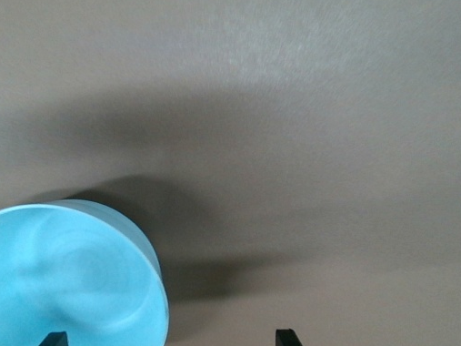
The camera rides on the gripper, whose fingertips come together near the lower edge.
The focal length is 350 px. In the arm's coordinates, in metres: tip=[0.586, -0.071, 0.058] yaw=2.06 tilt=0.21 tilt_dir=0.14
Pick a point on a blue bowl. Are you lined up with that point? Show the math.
Blue bowl: pixel (67, 265)
Spot straight below the gripper: (185, 272)
Error right in the image ≈ -0.076 m
Error up in the image ≈ 0.004 m
Image right, in the arm's axes = (cos(yaw), sin(yaw)) = (cos(2.06), sin(2.06)) = (-0.470, 0.883)
Image up, in the arm's axes = (-sin(yaw), cos(yaw)) = (-0.883, -0.470)
Move = error right × image right + error up × image up = -0.076 × (-0.470, 0.883) + 0.004 × (-0.883, -0.470) = (0.032, -0.069) m
Goal = tip + move = (0.586, -0.071) + (0.032, -0.069) = (0.618, -0.140) m
Distance to move = √(0.032² + (-0.069)²) = 0.076 m
Lined up (within 0.02 m)? 0.076 ≥ 0.02, so no
